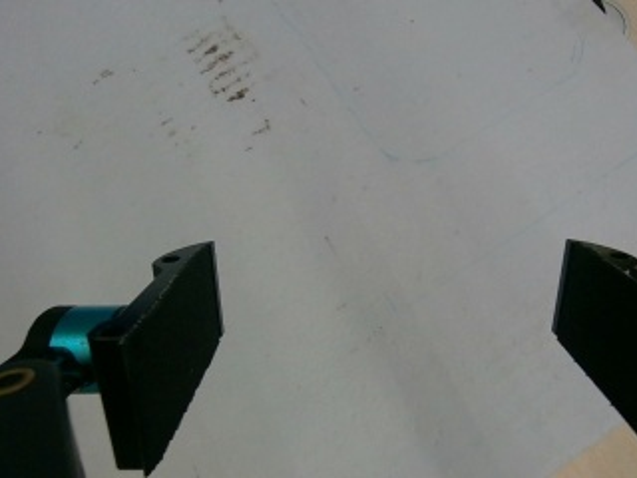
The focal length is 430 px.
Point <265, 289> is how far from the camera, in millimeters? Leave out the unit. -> 277
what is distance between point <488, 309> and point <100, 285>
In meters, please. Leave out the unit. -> 0.248
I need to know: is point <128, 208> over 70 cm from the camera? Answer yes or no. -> No
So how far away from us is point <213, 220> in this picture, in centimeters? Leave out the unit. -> 29.3
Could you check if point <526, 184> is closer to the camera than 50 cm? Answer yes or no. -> Yes
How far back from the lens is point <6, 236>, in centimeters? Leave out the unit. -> 30.2
